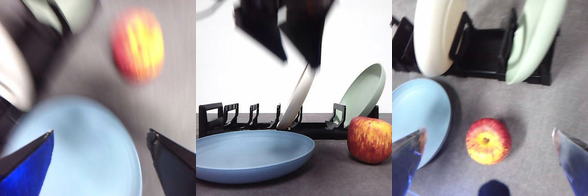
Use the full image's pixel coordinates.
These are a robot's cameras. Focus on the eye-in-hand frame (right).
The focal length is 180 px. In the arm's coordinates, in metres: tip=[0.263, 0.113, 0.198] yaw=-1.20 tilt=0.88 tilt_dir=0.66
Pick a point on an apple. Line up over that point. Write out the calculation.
Apple: pixel (488, 141)
Spot straight below the gripper: (528, 163)
Gap right in the image: about -0.048 m
Gap up in the image: about 0.026 m
Image right, in the arm's axes = (cos(yaw), sin(yaw)) = (cos(-1.20), sin(-1.20)) = (0.362, -0.932)
Image up, in the arm's axes = (-sin(yaw), cos(yaw)) = (0.932, 0.362)
Move = gap right * image right + gap up * image up = -0.048 * (0.362, -0.932) + 0.026 * (0.932, 0.362) = (0.007, 0.054) m
Target = tip + move = (0.263, 0.113) + (0.007, 0.054) = (0.270, 0.167) m
Length of the move = sqrt(0.007^2 + 0.054^2) = 0.054 m
Already lined up (within 0.02 m)? 0.054 >= 0.02, so no
